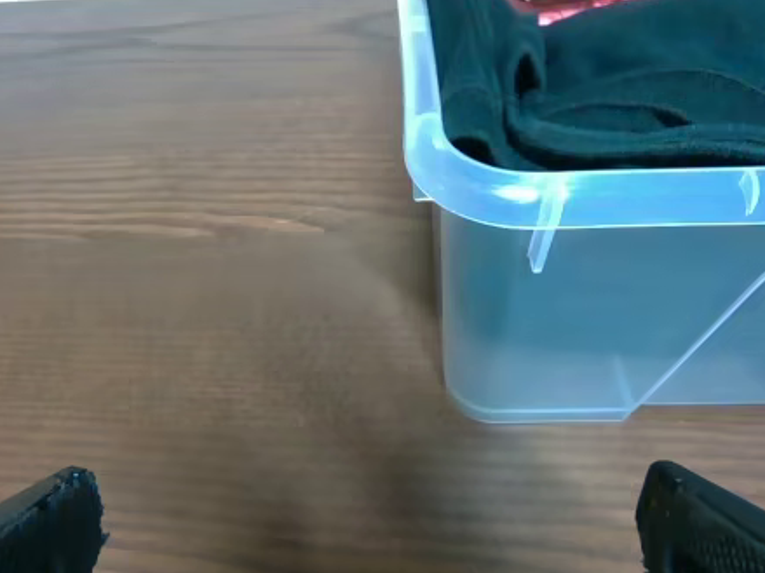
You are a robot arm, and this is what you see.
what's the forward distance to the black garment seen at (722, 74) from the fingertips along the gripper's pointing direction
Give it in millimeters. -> 102 millimeters in the pointing direction.
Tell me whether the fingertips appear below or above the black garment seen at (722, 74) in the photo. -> In the photo, the fingertips are below the black garment seen at (722, 74).
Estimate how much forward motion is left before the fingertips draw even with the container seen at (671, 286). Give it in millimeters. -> 72 millimeters from the fingertips.
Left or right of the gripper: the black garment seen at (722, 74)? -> My answer: right.
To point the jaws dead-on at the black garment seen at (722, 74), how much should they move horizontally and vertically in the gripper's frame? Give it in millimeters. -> You'd move 106 millimeters to the right and 59 millimeters up.
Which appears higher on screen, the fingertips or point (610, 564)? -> In the image, the fingertips appear higher than point (610, 564).
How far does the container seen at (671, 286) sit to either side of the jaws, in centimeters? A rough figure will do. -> From here, 9 centimeters to the right.
